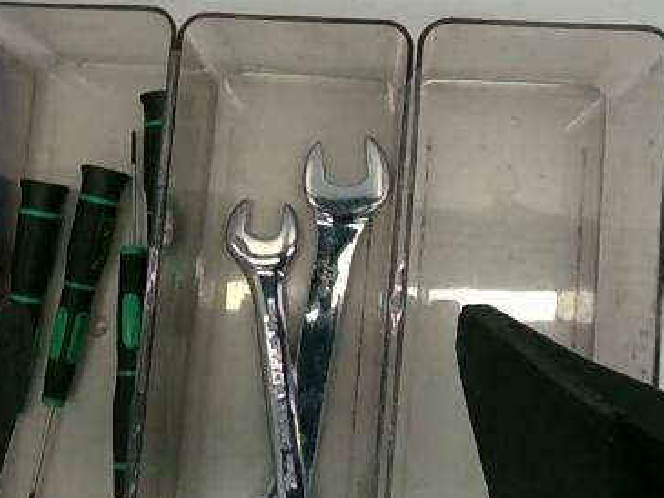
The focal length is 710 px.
**Question:** If the robot clears objects from left to right in the image, which does it pick first, the silver wrench at pixel <261, 257> or the black-and-green screwdriver at pixel <95, 213>?
**Answer:** the black-and-green screwdriver

**Question:** If a vertical line swept across the image from right to left, which would it hit last: the black-and-green screwdriver at pixel <95, 213> or the silver wrench at pixel <261, 257>?
**Answer:** the black-and-green screwdriver

